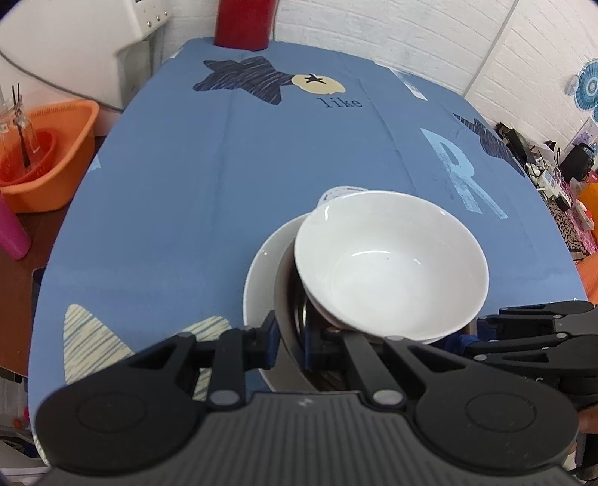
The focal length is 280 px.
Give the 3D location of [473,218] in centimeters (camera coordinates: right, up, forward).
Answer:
(24.0, 4.4, 35.6)

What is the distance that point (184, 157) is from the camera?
28.4 centimetres

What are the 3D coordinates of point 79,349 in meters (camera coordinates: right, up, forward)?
(-0.183, -0.080, 0.155)

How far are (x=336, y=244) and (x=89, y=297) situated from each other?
20.8 centimetres

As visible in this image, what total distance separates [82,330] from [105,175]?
0.574 feet

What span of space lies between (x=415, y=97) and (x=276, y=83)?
13.87 inches

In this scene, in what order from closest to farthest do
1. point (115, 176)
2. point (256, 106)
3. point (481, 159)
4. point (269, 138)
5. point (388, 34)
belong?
1. point (115, 176)
2. point (269, 138)
3. point (256, 106)
4. point (481, 159)
5. point (388, 34)

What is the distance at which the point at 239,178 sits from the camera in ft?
0.940

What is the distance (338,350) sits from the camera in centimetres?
10.1

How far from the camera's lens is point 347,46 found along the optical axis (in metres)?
0.628

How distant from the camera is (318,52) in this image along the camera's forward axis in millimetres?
596

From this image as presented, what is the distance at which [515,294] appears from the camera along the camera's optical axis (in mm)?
300

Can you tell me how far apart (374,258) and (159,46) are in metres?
0.795

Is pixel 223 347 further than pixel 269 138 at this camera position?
No

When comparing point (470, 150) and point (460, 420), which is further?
point (470, 150)

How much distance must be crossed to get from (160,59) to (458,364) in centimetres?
87.9

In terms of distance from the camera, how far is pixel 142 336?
0.179m

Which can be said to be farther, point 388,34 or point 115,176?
point 388,34

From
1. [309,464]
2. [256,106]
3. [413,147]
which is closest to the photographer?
[309,464]

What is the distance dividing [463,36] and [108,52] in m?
0.943

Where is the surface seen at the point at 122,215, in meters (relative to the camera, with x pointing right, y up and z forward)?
(-0.183, 0.033, 0.227)

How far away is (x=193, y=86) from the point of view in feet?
1.233

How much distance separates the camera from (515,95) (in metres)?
0.732
